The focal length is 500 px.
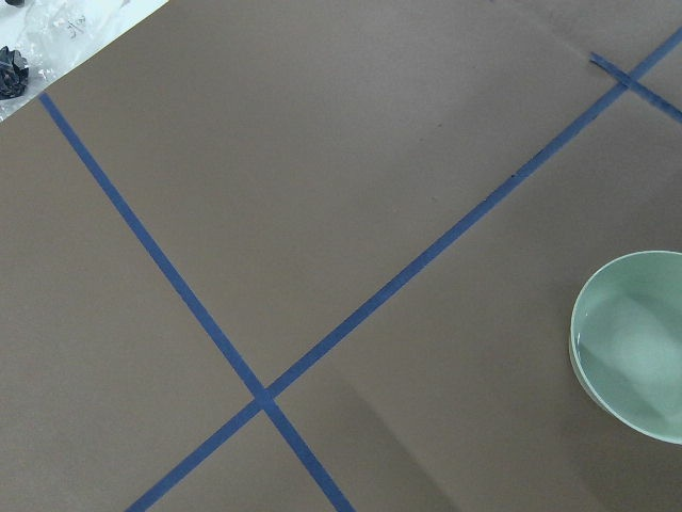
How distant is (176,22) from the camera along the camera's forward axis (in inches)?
20.33

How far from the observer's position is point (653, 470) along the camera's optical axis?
319 millimetres

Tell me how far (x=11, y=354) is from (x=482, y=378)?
379 millimetres

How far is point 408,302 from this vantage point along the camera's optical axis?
1.249ft

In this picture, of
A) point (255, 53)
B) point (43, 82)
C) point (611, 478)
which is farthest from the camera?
point (43, 82)

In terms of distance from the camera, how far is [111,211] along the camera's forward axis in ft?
1.463

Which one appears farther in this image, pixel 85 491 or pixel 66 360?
pixel 66 360

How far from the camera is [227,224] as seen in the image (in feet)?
1.397

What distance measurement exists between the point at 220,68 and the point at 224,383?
11.94 inches

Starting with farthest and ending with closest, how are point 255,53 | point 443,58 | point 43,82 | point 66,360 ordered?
point 43,82
point 255,53
point 443,58
point 66,360

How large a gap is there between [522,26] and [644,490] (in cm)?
39.0

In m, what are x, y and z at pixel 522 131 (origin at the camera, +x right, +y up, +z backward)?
(0.153, 0.107, -0.419)

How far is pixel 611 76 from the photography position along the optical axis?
0.426m

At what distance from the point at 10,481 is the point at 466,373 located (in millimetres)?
352

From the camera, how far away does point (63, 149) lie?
47.8cm

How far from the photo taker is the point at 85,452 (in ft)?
1.224

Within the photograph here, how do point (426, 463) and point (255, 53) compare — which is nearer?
point (426, 463)

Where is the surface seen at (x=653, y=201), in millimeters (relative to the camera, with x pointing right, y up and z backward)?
(242, 45, -383)

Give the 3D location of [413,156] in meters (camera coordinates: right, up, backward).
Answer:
(0.062, 0.088, -0.424)

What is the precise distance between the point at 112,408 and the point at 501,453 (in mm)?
289

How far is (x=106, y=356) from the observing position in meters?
0.398

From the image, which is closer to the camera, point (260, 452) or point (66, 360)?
point (260, 452)

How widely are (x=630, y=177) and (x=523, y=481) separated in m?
0.246
